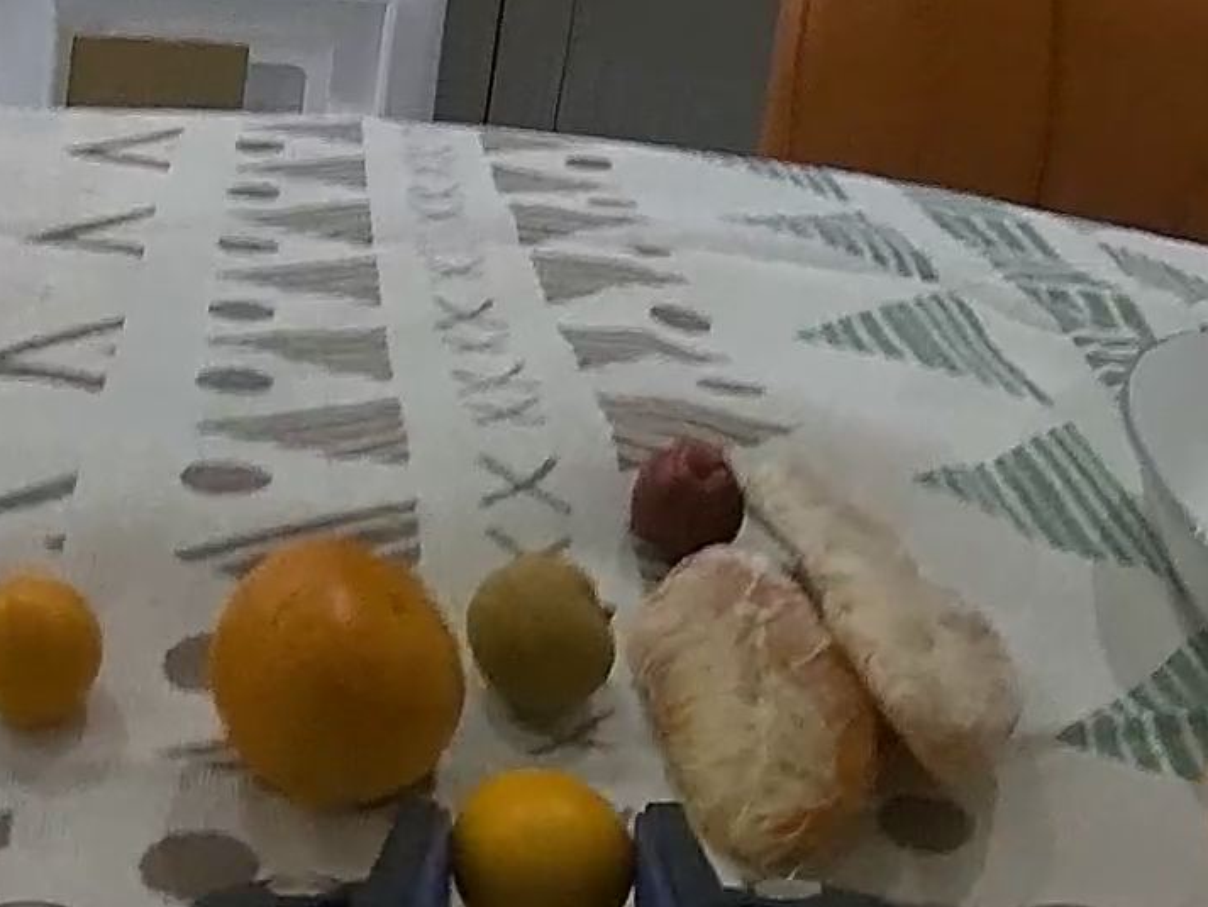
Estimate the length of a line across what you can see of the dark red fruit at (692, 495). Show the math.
Physical span ≈ 2.5 cm
Opposite edges: (629, 524), (735, 476)
Span in pixels = √((735 - 629)² + (524 - 476)²) = 116 px
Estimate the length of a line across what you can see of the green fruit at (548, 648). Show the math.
Physical span ≈ 3.0 cm
Opposite edges: (499, 568), (587, 711)
Span in pixels = √((587 - 499)² + (711 - 568)²) = 168 px
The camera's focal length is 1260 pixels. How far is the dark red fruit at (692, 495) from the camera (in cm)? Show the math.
Depth = focal length × physical span / span in pixels = 1260 × 2.5 / 116 = 27.2 cm
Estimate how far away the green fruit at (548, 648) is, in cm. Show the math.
Depth = focal length × physical span / span in pixels = 1260 × 3.0 / 168 = 22.5 cm
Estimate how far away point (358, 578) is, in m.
0.20
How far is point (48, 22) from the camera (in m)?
1.53
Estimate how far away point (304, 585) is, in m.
0.20
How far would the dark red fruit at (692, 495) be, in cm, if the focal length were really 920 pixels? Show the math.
Depth = focal length × physical span / span in pixels = 920 × 2.5 / 116 = 19.8 cm
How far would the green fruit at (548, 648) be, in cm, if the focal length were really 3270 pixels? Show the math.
Depth = focal length × physical span / span in pixels = 3270 × 3.0 / 168 = 58.4 cm
